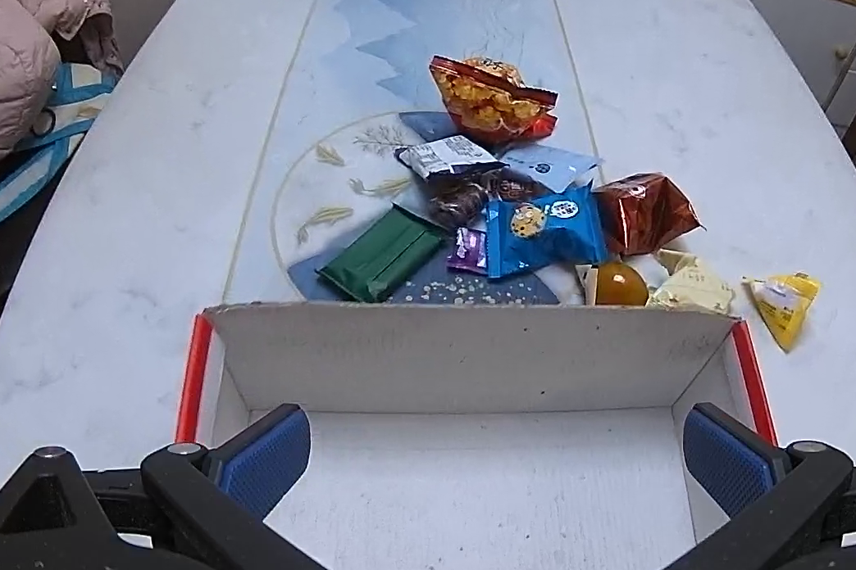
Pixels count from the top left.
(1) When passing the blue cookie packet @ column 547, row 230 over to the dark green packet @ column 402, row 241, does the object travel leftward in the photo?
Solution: yes
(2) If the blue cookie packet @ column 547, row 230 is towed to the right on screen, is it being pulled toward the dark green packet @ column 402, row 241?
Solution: no
